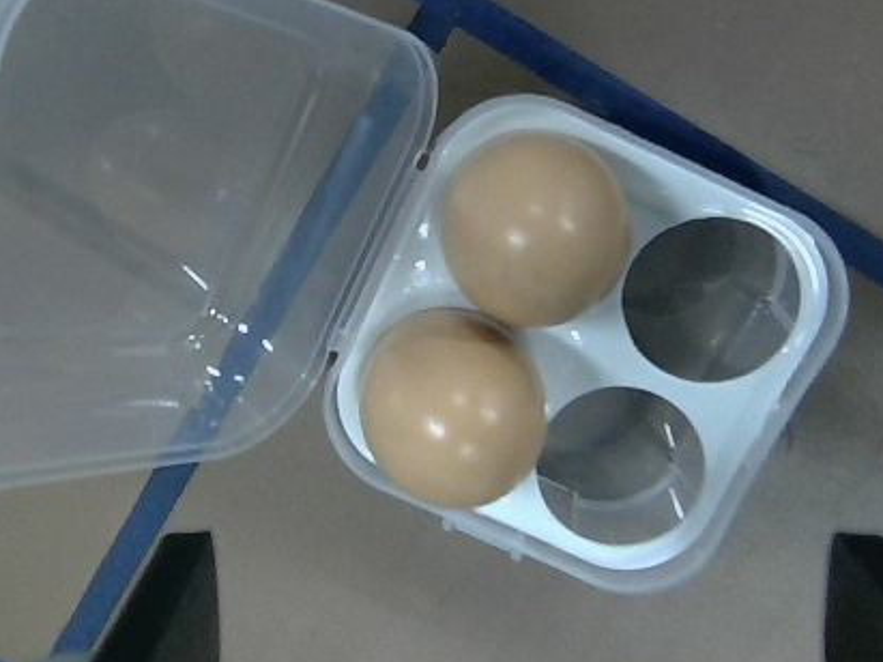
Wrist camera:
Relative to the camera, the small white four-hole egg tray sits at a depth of 23.8 centimeters.
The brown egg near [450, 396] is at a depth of 21.5 centimeters.
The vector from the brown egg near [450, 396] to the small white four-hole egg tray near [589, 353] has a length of 4.2 centimeters.
